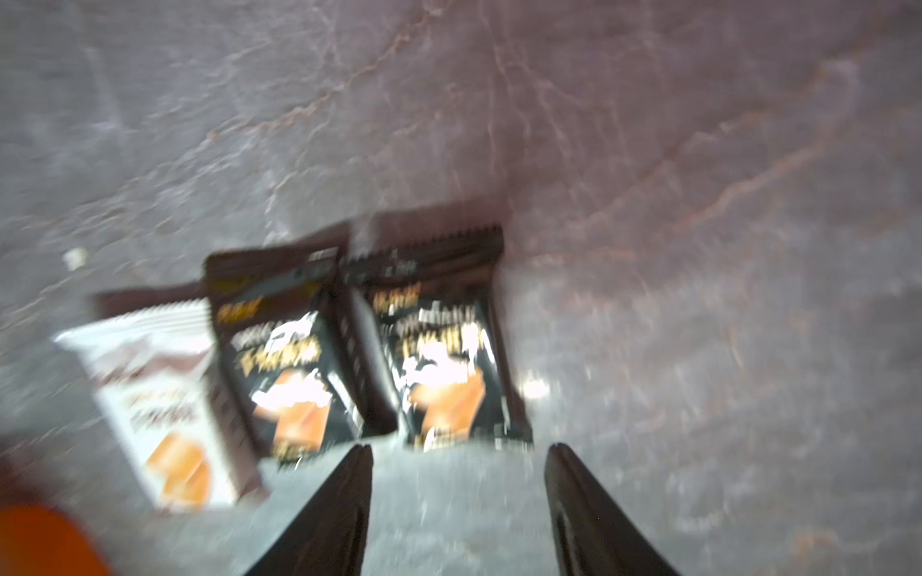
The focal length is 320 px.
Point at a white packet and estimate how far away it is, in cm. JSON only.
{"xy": [145, 353], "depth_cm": 12.5}
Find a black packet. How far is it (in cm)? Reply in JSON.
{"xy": [424, 284], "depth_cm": 11.1}
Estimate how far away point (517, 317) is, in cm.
13.1
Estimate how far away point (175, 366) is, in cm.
12.3
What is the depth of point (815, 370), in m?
0.136
